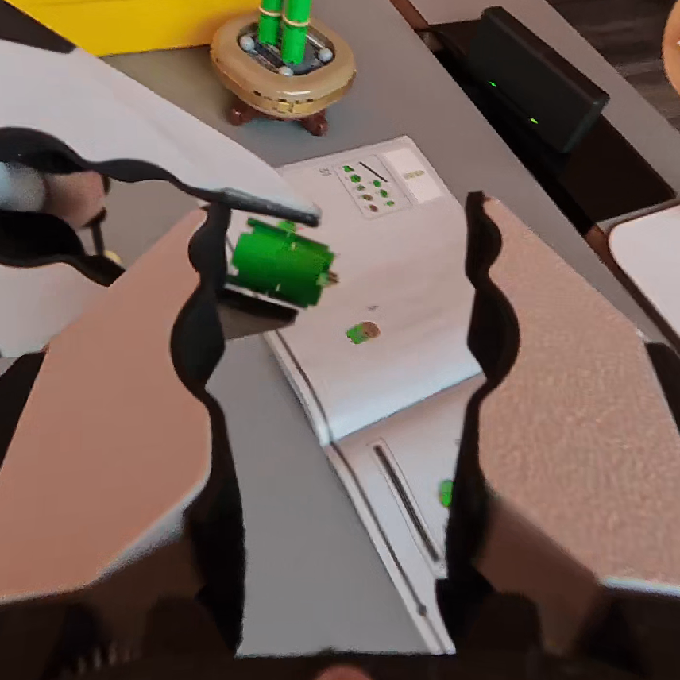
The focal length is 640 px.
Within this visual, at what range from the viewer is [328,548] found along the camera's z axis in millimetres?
325

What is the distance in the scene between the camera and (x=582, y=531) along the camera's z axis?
0.070 meters

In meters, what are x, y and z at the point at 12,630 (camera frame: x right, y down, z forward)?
(-0.030, 0.026, 0.064)

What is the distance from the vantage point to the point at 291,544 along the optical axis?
324mm

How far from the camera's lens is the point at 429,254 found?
426 mm

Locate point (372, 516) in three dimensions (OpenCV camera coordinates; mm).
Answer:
(17, 85, 334)

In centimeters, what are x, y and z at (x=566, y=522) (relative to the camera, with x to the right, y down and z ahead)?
(2.4, 1.9, 7.1)

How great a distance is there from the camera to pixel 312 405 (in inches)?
13.76

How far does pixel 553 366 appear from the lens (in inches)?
3.51

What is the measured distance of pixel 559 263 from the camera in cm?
10.9

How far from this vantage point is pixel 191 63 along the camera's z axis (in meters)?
0.486

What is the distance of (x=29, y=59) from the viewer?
0.135 meters
